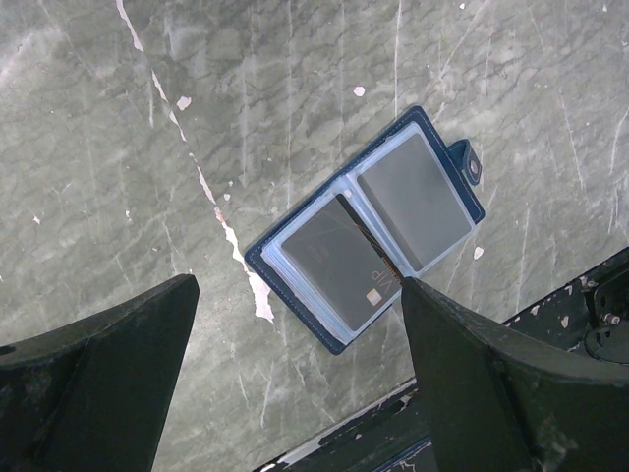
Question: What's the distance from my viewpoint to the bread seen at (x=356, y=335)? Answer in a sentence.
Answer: I can't tell, because I don't see any bread.

